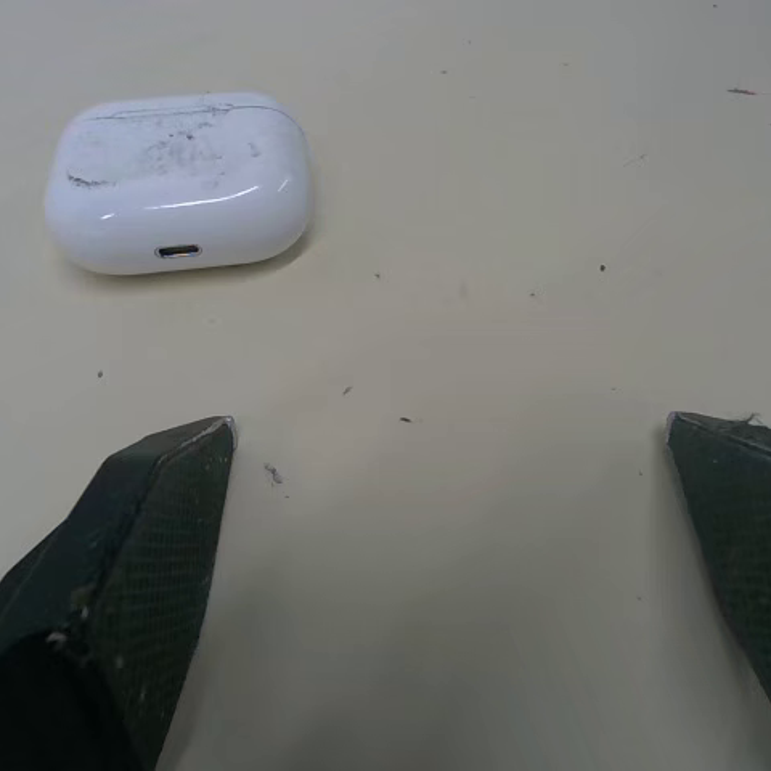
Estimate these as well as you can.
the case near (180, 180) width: 0.047 meters
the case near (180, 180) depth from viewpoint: 0.111 meters
